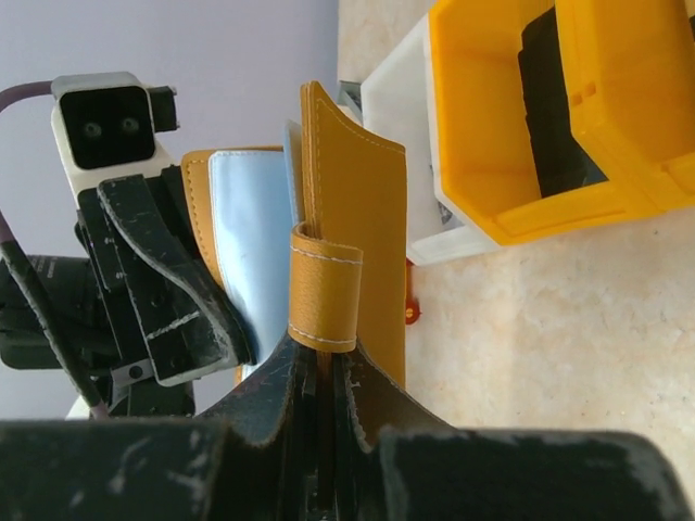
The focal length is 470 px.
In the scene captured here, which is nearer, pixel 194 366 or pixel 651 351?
pixel 194 366

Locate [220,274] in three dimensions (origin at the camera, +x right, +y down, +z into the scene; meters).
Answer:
(-0.045, 0.005, 0.166)

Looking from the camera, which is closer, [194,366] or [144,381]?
[194,366]

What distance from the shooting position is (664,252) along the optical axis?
27.3 centimetres

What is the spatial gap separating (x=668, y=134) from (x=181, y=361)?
25.5 centimetres

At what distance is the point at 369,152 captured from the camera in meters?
0.135

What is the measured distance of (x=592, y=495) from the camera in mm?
31

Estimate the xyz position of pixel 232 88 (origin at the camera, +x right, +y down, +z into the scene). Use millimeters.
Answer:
(-178, -267, 724)

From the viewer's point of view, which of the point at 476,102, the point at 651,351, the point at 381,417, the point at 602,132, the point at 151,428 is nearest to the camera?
the point at 151,428

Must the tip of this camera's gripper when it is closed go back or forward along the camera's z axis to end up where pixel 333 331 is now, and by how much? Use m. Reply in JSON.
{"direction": "back", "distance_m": 0.041}

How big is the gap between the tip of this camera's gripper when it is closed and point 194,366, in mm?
84

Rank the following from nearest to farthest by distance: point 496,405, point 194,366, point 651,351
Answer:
point 194,366
point 651,351
point 496,405

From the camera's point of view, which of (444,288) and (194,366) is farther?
(444,288)

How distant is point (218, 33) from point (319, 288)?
72.4cm

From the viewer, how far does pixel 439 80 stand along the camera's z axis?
34.0cm

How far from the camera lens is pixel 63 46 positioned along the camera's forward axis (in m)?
0.630

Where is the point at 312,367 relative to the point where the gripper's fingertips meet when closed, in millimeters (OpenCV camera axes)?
(0, 2, -46)

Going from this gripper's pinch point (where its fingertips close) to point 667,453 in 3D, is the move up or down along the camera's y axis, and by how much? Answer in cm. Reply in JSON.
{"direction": "down", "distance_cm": 9.0}

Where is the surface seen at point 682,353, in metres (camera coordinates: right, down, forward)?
(0.187, 0.052, 0.264)

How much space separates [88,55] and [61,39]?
0.122 ft

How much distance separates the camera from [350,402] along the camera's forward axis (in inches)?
3.24

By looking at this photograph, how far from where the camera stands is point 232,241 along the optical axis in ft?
0.508

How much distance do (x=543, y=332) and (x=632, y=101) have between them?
18.6cm

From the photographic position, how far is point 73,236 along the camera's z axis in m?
0.651

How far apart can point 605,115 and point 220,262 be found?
185 millimetres

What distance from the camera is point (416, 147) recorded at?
0.463m

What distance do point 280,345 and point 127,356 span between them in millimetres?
133
